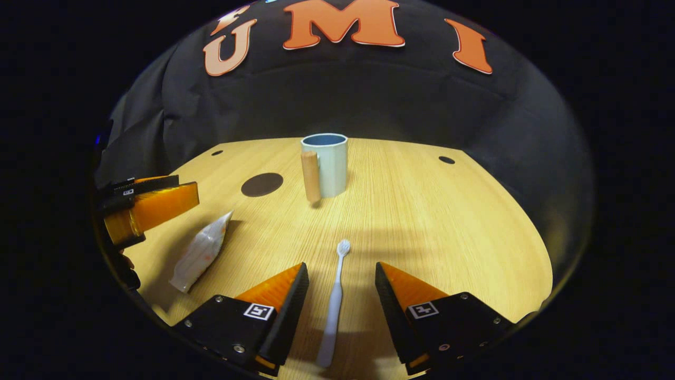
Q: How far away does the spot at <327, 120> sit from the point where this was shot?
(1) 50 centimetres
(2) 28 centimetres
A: (1)
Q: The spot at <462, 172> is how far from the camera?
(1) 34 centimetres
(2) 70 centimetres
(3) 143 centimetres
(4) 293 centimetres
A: (1)
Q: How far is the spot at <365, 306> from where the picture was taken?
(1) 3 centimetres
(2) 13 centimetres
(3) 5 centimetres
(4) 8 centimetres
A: (2)
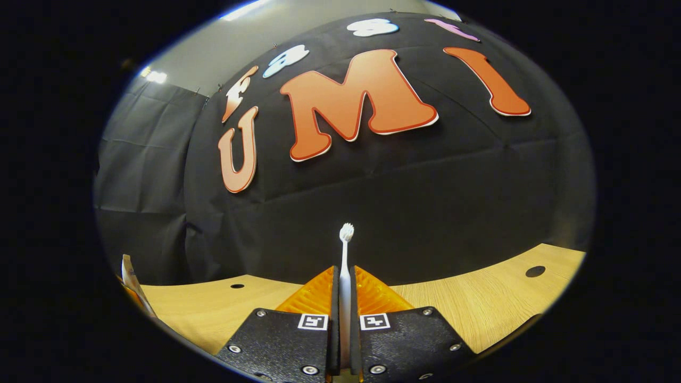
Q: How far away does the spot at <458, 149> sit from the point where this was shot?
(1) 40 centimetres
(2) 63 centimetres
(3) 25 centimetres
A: (3)
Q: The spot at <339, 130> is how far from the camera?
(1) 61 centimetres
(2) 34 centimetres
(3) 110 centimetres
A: (2)
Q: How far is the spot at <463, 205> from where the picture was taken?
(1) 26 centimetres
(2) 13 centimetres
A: (1)
